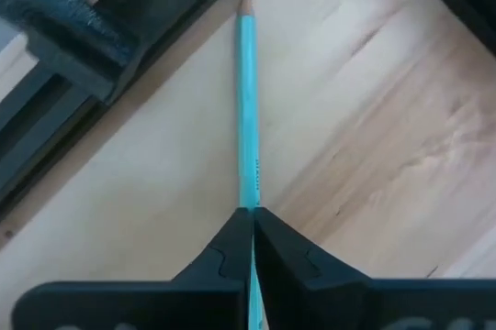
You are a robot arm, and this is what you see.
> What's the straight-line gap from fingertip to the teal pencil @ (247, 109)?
3.9 cm
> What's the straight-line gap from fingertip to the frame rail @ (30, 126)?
7.9 cm
